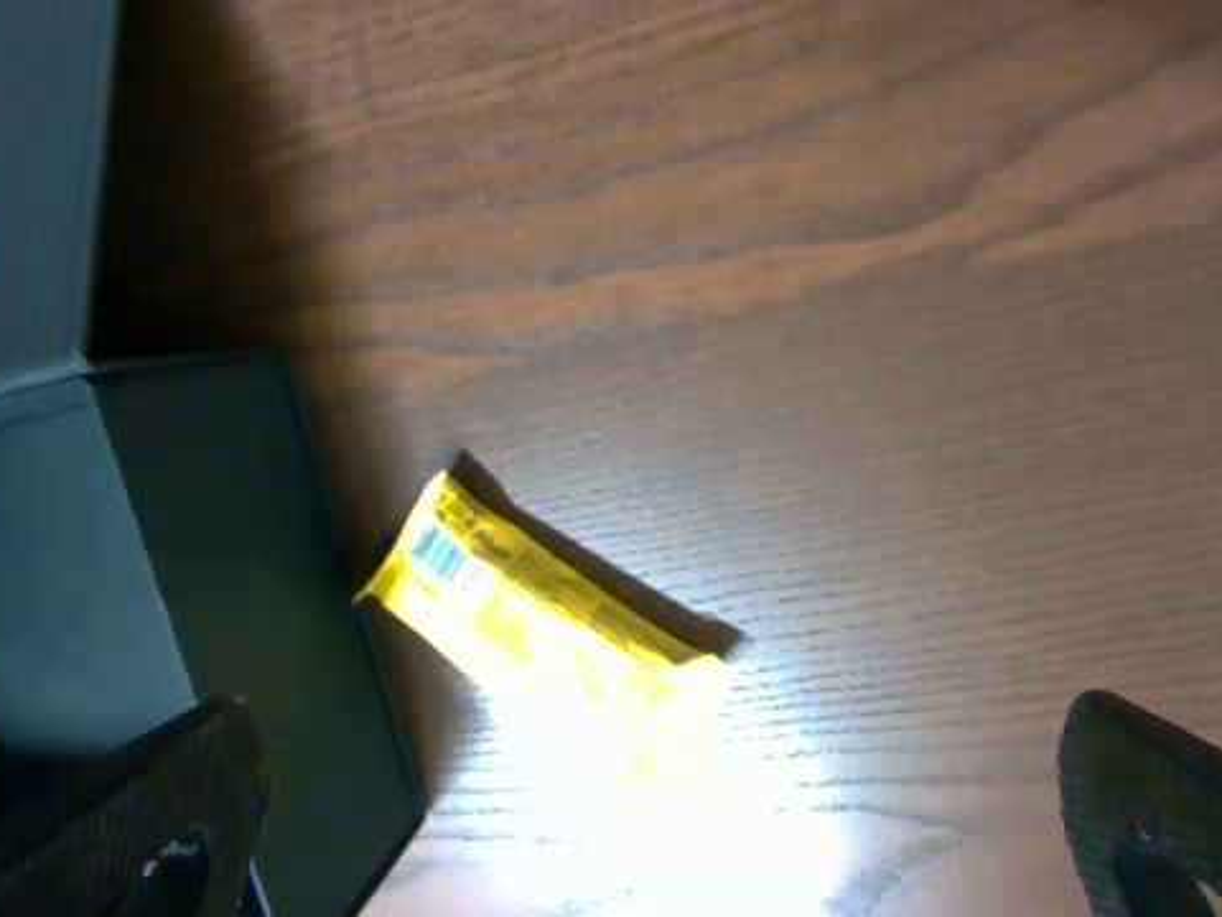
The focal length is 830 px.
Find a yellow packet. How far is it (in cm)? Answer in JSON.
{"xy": [546, 640], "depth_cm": 26.3}
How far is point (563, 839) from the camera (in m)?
0.299
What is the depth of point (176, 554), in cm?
21.8
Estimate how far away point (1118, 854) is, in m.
0.084
